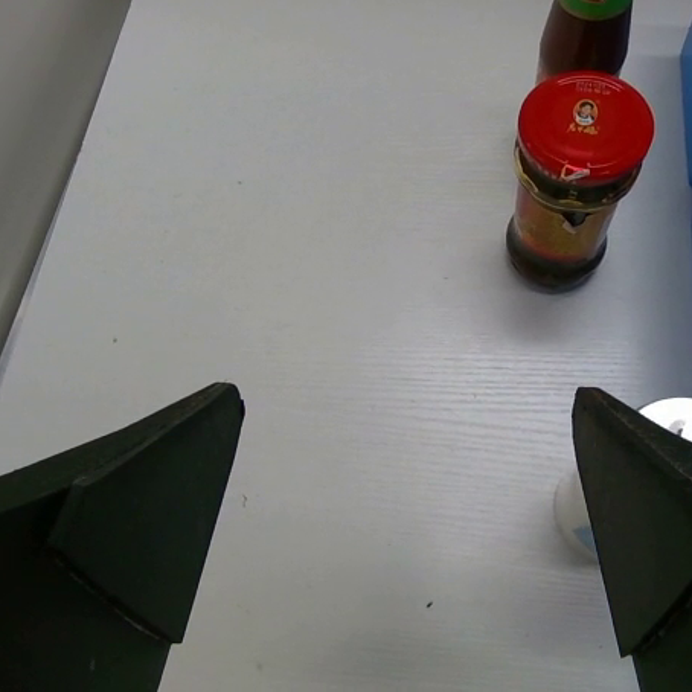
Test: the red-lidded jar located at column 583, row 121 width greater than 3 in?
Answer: Nope
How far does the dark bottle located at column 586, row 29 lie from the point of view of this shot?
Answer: 13 in from the camera.
